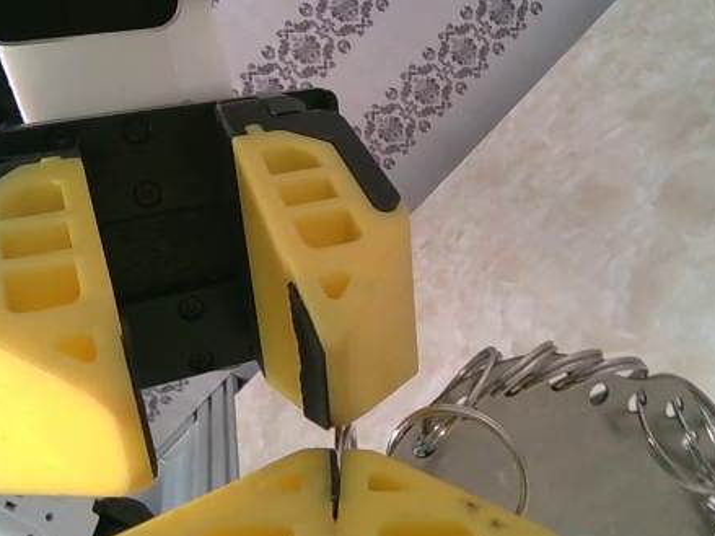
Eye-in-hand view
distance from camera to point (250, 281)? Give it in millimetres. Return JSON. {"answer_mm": 146}
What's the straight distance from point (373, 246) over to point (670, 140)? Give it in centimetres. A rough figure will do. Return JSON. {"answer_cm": 46}
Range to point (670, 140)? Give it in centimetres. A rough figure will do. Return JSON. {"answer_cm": 49}
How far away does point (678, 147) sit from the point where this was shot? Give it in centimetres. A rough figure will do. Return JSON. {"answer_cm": 48}
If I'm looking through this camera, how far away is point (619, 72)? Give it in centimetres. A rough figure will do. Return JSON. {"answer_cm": 59}
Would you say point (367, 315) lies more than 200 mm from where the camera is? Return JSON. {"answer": false}
